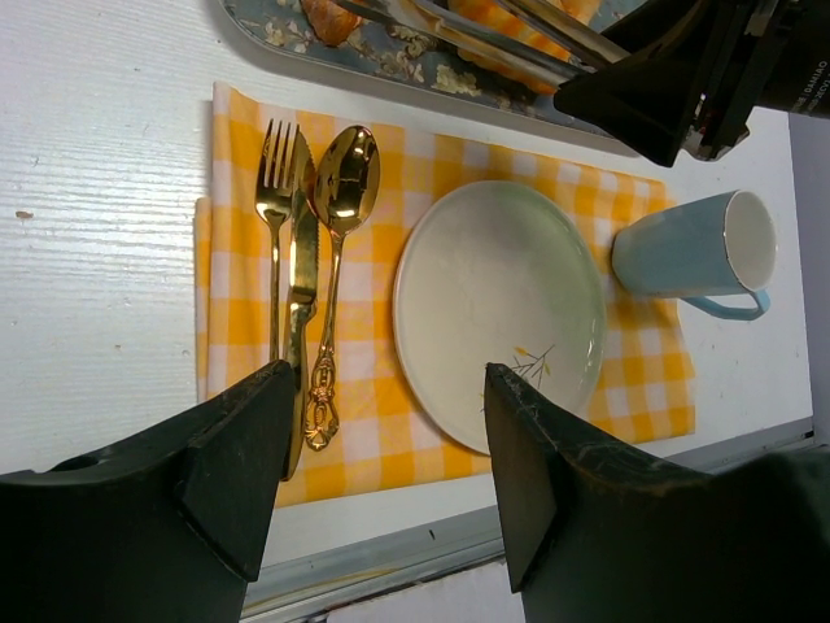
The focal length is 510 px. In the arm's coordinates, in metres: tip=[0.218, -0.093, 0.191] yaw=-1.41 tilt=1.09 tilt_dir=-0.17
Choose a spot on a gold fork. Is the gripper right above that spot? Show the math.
Gold fork: pixel (272, 208)
Going straight down, the gripper lands at: (237, 370)
Error right in the picture ≈ 0.016 m
Error up in the picture ≈ 0.100 m
Picture right, in the arm's axes = (cos(yaw), sin(yaw)) = (cos(-1.41), sin(-1.41)) = (0.160, -0.987)
Picture up, in the arm's axes = (-sin(yaw), cos(yaw)) = (0.987, 0.160)
Move = error right · picture right + error up · picture up = 0.016 · (0.160, -0.987) + 0.100 · (0.987, 0.160) = (0.101, 0.000) m
Target = tip + move = (0.218, -0.093) + (0.101, 0.000) = (0.319, -0.093) m
Distance to move = √(0.101² + 0.000²) = 0.101 m
Lined up (within 0.02 m)? 0.101 ≥ 0.02, so no
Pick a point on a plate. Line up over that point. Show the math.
Plate: pixel (499, 312)
Going straight down, the gripper lands at: (237, 370)
Error right in the picture ≈ 0.196 m
Error up in the picture ≈ 0.045 m
Picture right, in the arm's axes = (cos(yaw), sin(yaw)) = (cos(-1.41), sin(-1.41)) = (0.160, -0.987)
Picture up, in the arm's axes = (-sin(yaw), cos(yaw)) = (0.987, 0.160)
Move = error right · picture right + error up · picture up = 0.196 · (0.160, -0.987) + 0.045 · (0.987, 0.160) = (0.076, -0.186) m
Target = tip + move = (0.218, -0.093) + (0.076, -0.186) = (0.294, -0.279) m
Distance to move = √(0.076² + (-0.186)²) = 0.201 m
Lined up before moving (within 0.02 m)? 0.201 ≥ 0.02, so no
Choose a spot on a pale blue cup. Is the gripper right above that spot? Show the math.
Pale blue cup: pixel (687, 247)
Going straight down, the gripper lands at: (237, 370)
Error right in the picture ≈ 0.328 m
Error up in the picture ≈ 0.100 m
Picture right, in the arm's axes = (cos(yaw), sin(yaw)) = (cos(-1.41), sin(-1.41)) = (0.160, -0.987)
Picture up, in the arm's axes = (-sin(yaw), cos(yaw)) = (0.987, 0.160)
Move = error right · picture right + error up · picture up = 0.328 · (0.160, -0.987) + 0.100 · (0.987, 0.160) = (0.151, -0.308) m
Target = tip + move = (0.218, -0.093) + (0.151, -0.308) = (0.369, -0.401) m
Distance to move = √(0.151² + (-0.308)²) = 0.343 m
Lined up (within 0.02 m)? 0.343 ≥ 0.02, so no
